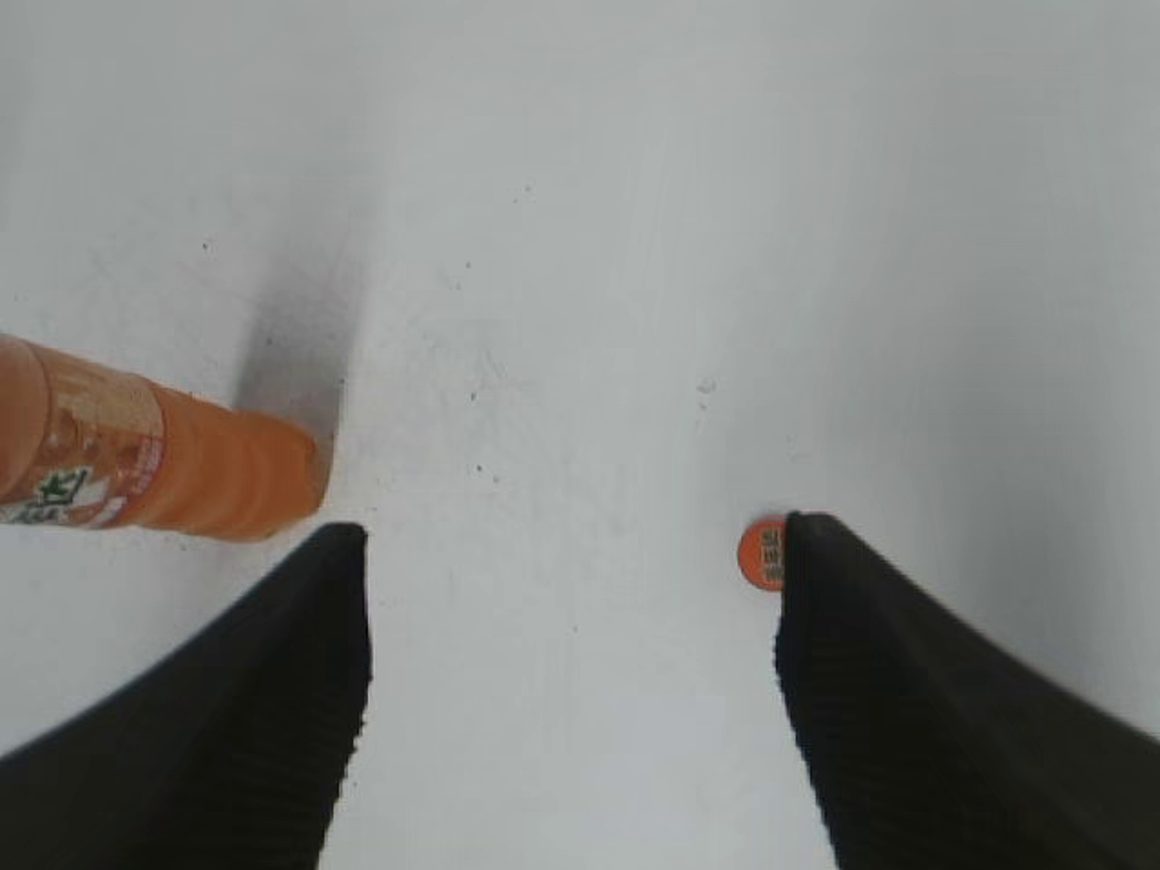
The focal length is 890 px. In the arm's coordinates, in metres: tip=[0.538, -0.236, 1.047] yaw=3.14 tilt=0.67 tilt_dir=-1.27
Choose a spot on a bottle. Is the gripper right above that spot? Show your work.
Bottle: at (106, 448)
Going straight down, the gripper lands at: (710, 585)
Offset right in the picture: about -0.187 m
Offset up in the picture: about 0.048 m
Picture right, in the arm's axes = (cos(yaw), sin(yaw)) = (cos(3.14), sin(3.14)) = (-1.000, 0.002)
Picture up, in the arm's axes = (-sin(yaw), cos(yaw)) = (-0.002, -1.000)
Move = offset right * picture right + offset up * picture up = -0.187 * (-1.000, 0.002) + 0.048 * (-0.002, -1.000) = (0.187, -0.048) m
New position = tip + move = (0.538, -0.236) + (0.187, -0.048) = (0.725, -0.284) m
Length of the move = sqrt(0.187^2 + (-0.048)^2) = 0.193 m
Lined up (within 0.02 m)? 0.193 >= 0.02, so no
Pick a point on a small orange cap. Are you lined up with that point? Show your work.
Small orange cap: at (763, 542)
Going straight down, the gripper lands at: (710, 585)
Offset right in the picture: about 0.024 m
Offset up in the picture: about 0.017 m
Picture right, in the arm's axes = (cos(yaw), sin(yaw)) = (cos(3.14), sin(3.14)) = (-1.000, 0.002)
Picture up, in the arm's axes = (-sin(yaw), cos(yaw)) = (-0.002, -1.000)
Move = offset right * picture right + offset up * picture up = 0.024 * (-1.000, 0.002) + 0.017 * (-0.002, -1.000) = (-0.024, -0.017) m
New position = tip + move = (0.538, -0.236) + (-0.024, -0.017) = (0.514, -0.253) m
Length of the move = sqrt((-0.024)^2 + (-0.017)^2) = 0.029 m
Lined up (within 0.02 m)? 0.029 >= 0.02, so no
